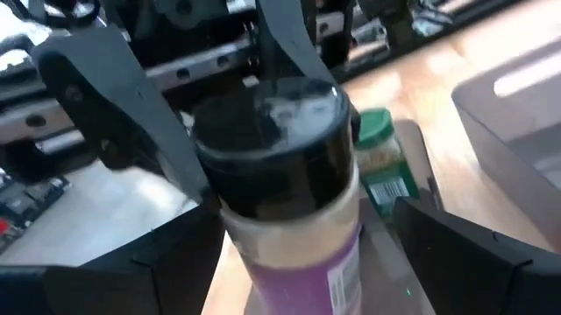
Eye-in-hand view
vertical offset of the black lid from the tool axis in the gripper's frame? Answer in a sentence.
In the gripper frame, the black lid's up/down displacement from the approach line is 3.7 centimetres up.
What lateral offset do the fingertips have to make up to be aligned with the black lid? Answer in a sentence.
Compared with the fingertips, the black lid sits off to the side by 1.3 centimetres to the left.
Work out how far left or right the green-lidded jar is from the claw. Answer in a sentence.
The left-right offset of the green-lidded jar with respect to the end effector is 7.9 centimetres to the right.
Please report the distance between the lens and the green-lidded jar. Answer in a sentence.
Looking through the camera, the green-lidded jar is about 24.2 centimetres away.
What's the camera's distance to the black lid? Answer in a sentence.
As far as I can tell, the black lid is 6.7 centimetres from the camera.
